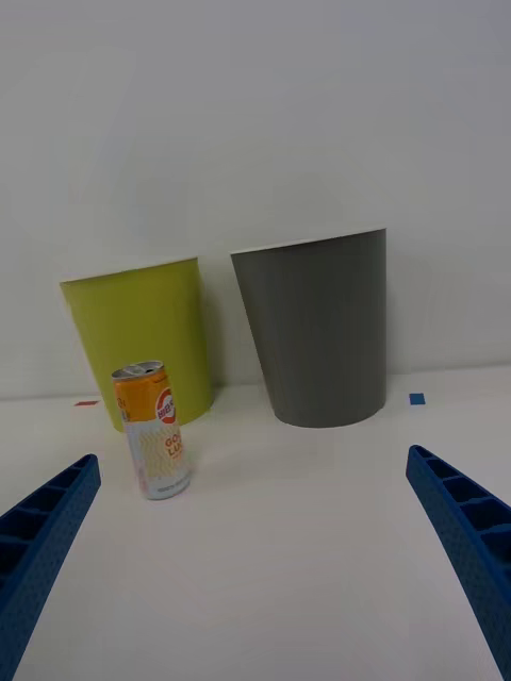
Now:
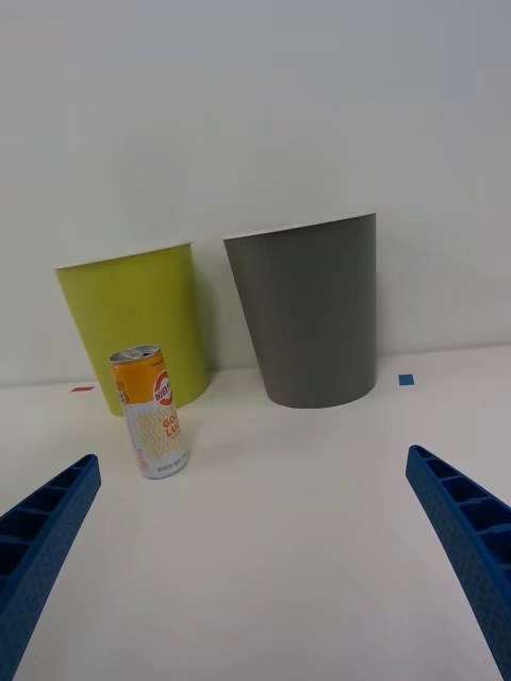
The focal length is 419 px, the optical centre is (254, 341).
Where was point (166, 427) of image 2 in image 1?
[168, 446]
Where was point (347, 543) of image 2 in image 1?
[357, 575]
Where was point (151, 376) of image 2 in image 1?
[154, 393]
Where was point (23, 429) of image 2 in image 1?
[25, 444]
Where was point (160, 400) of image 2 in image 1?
[162, 418]
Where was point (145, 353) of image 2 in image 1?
[148, 370]
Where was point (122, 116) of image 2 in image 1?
[132, 131]
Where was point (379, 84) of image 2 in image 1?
[389, 100]
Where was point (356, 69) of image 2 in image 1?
[365, 85]
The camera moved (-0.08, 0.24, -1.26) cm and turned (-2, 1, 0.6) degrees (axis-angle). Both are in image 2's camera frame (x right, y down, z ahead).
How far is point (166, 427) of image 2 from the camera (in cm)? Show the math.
In image 1: (168, 446)
Lens distortion: small
With the camera's turn undone = (168, 446) rotated by (2, -1, -0.6) degrees = (162, 432)
Parallax in y = 432 − 427 = 5 px, too small to triangulate
Depth ≈ 42.7 cm
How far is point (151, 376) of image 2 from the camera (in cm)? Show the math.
In image 1: (154, 393)
Lens distortion: small
With the camera's turn undone = (154, 393) rotated by (2, -1, -0.6) degrees = (147, 379)
Parallax in x = 147 − 151 = -4 px, too small to triangulate
Depth ≈ 41.1 cm
